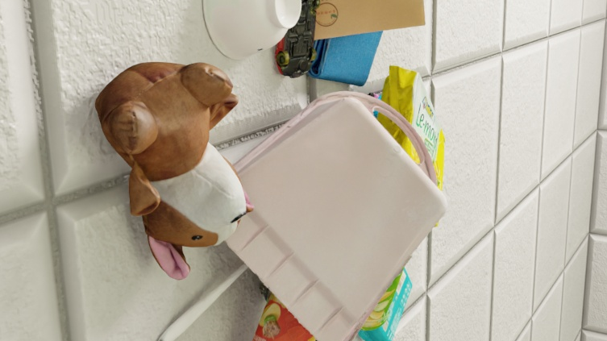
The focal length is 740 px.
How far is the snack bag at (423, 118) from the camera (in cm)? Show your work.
Edge pixels: (391, 65), (440, 189)
Physical size ≈ 18.9 cm
Apparent size = √((440 − 391)² + (189 − 65)²) = 133 px
Depth = focal length × physical size ÷ apparent size = 740 × 18.9 ÷ 133 = 105.2 cm
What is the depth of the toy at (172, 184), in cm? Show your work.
Edge pixels: (116, 76), (186, 276)
Physical size ≈ 18.9 cm
Apparent size = √((186 − 116)² + (276 − 76)²) = 212 px
Depth = focal length × physical size ÷ apparent size = 740 × 18.9 ÷ 212 = 66.0 cm
